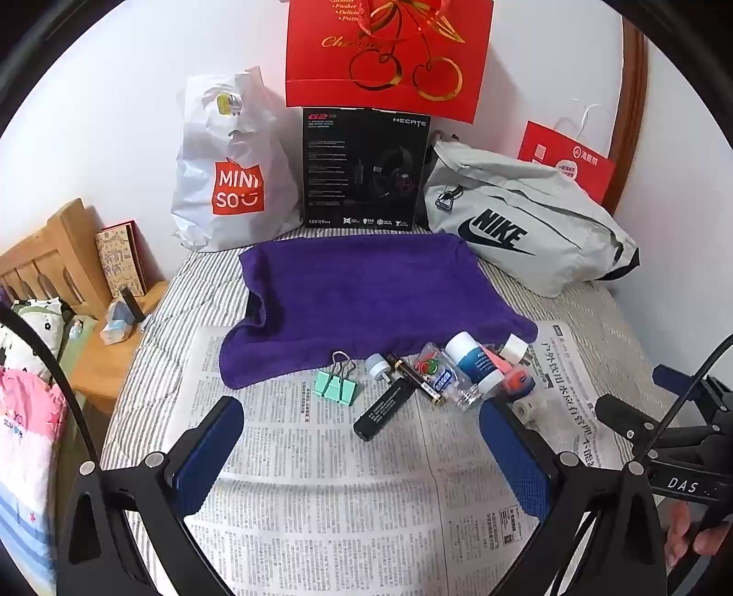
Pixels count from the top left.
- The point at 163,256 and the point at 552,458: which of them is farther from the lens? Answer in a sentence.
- The point at 163,256 lies farther out.
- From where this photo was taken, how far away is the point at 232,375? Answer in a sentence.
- It's about 10.9 inches away.
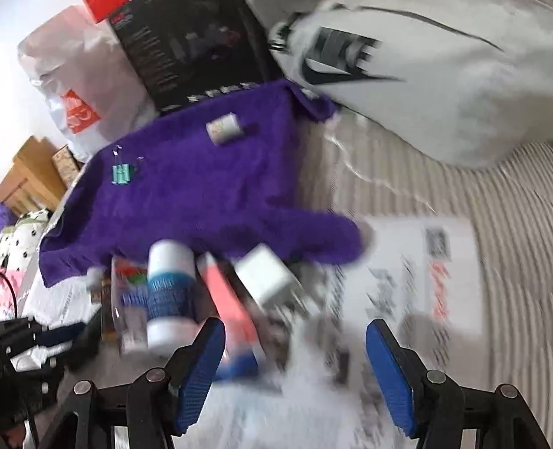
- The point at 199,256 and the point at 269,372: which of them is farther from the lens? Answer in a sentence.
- The point at 199,256 lies farther out.
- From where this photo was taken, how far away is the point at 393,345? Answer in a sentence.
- It's about 3.3 inches away.
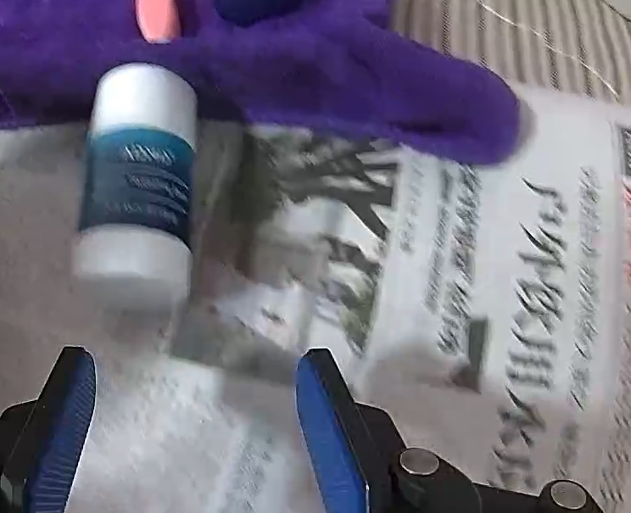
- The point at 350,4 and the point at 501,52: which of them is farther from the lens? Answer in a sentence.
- The point at 501,52 lies farther out.
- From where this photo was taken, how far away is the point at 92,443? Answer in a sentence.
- It's about 5.7 inches away.
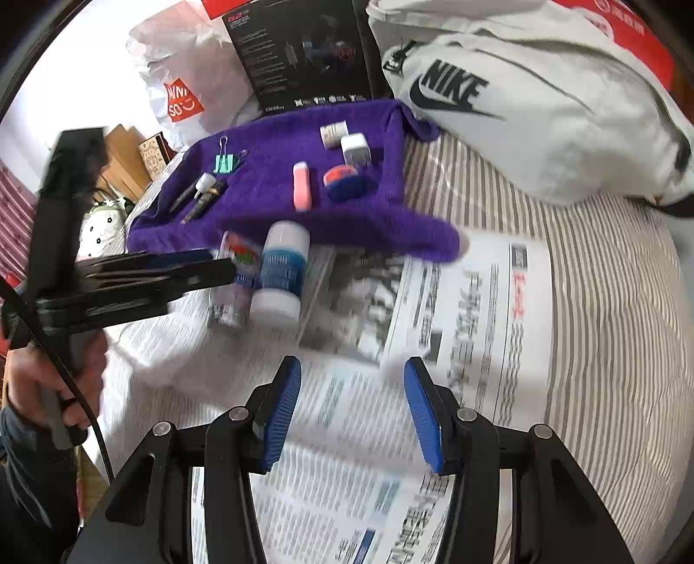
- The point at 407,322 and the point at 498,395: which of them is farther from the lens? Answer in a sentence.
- The point at 407,322 lies farther out.
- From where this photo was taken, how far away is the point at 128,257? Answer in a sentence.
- It's about 6.2 inches away.
